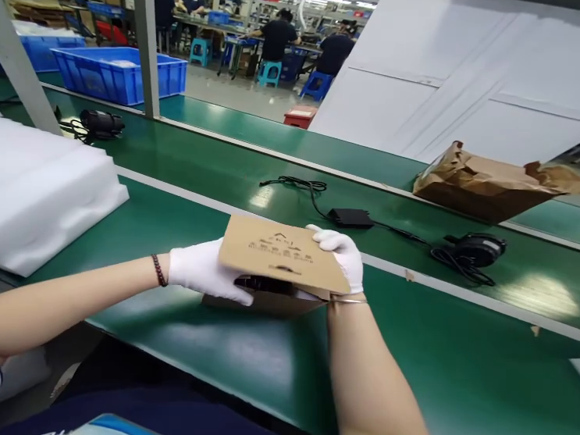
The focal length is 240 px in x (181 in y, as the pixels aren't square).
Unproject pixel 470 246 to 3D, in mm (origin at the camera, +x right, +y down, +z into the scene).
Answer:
(401, 94, 696)

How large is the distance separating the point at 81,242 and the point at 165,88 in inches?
43.14

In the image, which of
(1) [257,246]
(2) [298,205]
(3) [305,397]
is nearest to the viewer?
(1) [257,246]

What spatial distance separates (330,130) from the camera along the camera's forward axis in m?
1.82

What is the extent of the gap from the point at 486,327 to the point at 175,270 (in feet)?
2.11

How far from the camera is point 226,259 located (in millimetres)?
257

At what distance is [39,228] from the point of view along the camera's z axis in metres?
0.30

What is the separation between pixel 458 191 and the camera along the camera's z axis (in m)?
0.96

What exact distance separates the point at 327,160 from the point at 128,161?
137.8 centimetres

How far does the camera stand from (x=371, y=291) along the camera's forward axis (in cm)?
56.0

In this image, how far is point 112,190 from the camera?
1.458ft

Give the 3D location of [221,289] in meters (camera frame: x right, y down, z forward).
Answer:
(-0.078, 0.111, 0.267)

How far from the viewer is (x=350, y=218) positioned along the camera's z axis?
677mm

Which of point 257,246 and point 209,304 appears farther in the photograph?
point 209,304

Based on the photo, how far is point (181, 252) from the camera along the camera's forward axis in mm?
265

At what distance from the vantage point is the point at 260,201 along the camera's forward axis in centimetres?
296.6

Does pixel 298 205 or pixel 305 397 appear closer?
pixel 305 397

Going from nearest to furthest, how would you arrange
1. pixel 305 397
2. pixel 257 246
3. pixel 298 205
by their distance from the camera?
pixel 257 246 < pixel 305 397 < pixel 298 205

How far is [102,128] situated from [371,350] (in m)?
0.98

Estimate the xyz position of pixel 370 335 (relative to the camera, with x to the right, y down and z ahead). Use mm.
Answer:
(102, 208, 350)

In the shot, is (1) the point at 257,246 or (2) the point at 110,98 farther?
(2) the point at 110,98

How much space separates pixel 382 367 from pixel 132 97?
1.29 metres

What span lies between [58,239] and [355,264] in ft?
1.65
